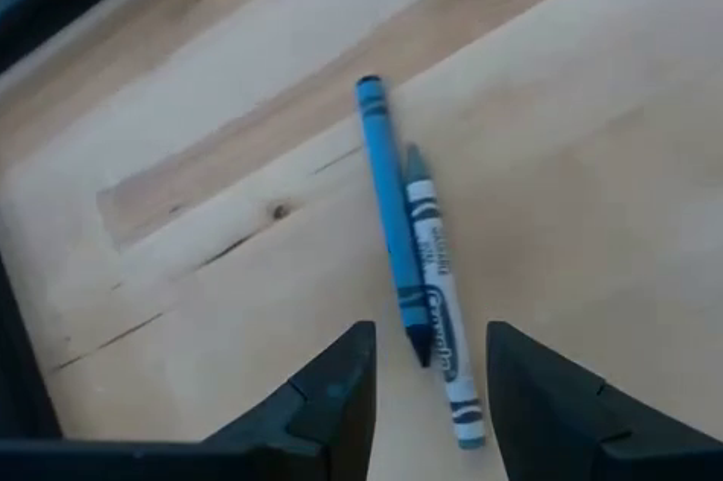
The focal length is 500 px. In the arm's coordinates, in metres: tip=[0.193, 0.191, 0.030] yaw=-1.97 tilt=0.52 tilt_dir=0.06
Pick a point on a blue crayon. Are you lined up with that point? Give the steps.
Blue crayon: pixel (391, 197)
Going straight down, the gripper lands at: (457, 339)
Error right in the picture ~ -0.018 m
Error up in the picture ~ 0.043 m
Picture right, in the arm's axes = (cos(yaw), sin(yaw)) = (cos(-1.97), sin(-1.97)) = (-0.389, -0.921)
Picture up, in the arm's axes = (-sin(yaw), cos(yaw)) = (0.921, -0.389)
Move = error right * picture right + error up * picture up = -0.018 * (-0.389, -0.921) + 0.043 * (0.921, -0.389) = (0.047, 0.000) m
Goal = tip + move = (0.193, 0.191) + (0.047, 0.000) = (0.240, 0.191) m
Length of the move = sqrt(0.047**2 + 0.000**2) = 0.047 m
Lined up (within 0.02 m)? 0.047 >= 0.02, so no
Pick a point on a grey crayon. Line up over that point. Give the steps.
Grey crayon: pixel (437, 296)
Going straight down, the gripper lands at: (457, 339)
Error right in the picture ~ -0.005 m
Error up in the picture ~ 0.013 m
Picture right, in the arm's axes = (cos(yaw), sin(yaw)) = (cos(-1.97), sin(-1.97)) = (-0.389, -0.921)
Picture up, in the arm's axes = (-sin(yaw), cos(yaw)) = (0.921, -0.389)
Move = error right * picture right + error up * picture up = -0.005 * (-0.389, -0.921) + 0.013 * (0.921, -0.389) = (0.014, 0.000) m
Goal = tip + move = (0.193, 0.191) + (0.014, 0.000) = (0.207, 0.191) m
Length of the move = sqrt(0.014**2 + 0.000**2) = 0.014 m
Lined up before the move (within 0.02 m)? 0.014 < 0.02, so yes
